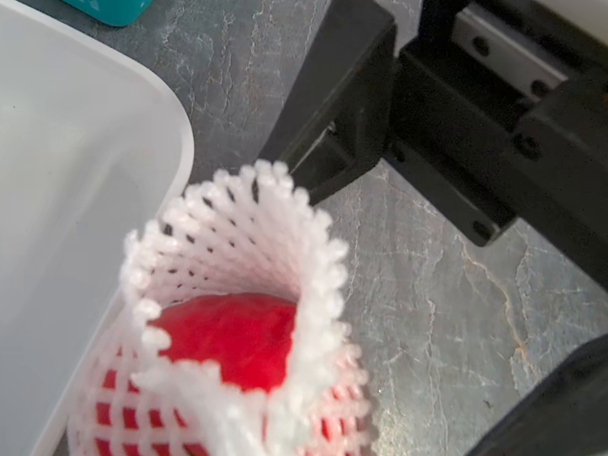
Operator: Give me the range from the camera to the point at x=488, y=149. In cm, please. Number only.
Robot: 12.6
Operator: How far is the point at x=477, y=353 from me, looking through this camera? In cm, please. Number only.
Robot: 29.2
Operator: I want the one farther from the camera, the point at x=54, y=314 or the point at x=89, y=146.
Robot: point at x=89, y=146
Operator: The point at x=57, y=250 is it farther from camera than the point at x=500, y=163?
Robot: Yes
Operator: At what distance from the camera does the point at x=321, y=100 appear? In cm, please. Number only.
Robot: 11.8
Operator: What's the spatial distance between the point at x=54, y=314 and the point at x=57, y=250? In cm, please. Number only.
Robot: 3.2
